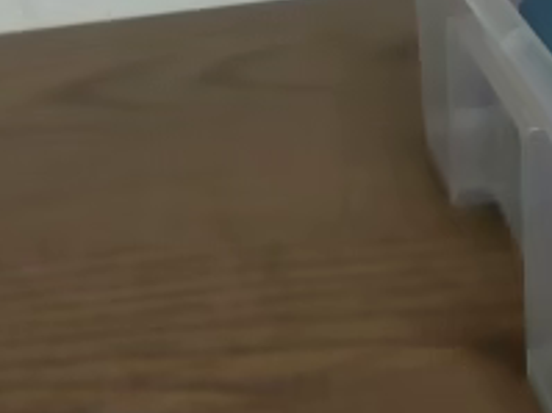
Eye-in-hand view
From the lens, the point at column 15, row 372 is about 34.8 centimeters away.
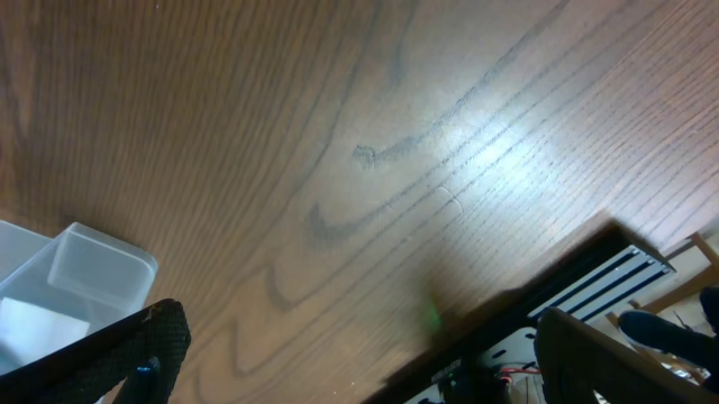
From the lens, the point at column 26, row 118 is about 21.8 centimeters away.
